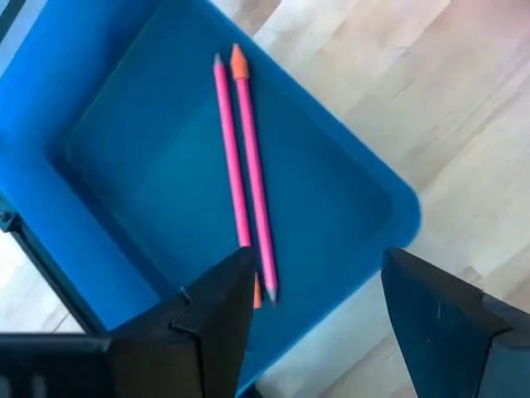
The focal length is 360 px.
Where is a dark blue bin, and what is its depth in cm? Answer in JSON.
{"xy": [97, 144], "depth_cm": 29.7}
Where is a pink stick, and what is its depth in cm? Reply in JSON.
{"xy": [242, 83], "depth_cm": 25.1}
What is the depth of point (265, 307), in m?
0.260
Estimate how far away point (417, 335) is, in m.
0.084
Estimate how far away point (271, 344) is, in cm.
25.2
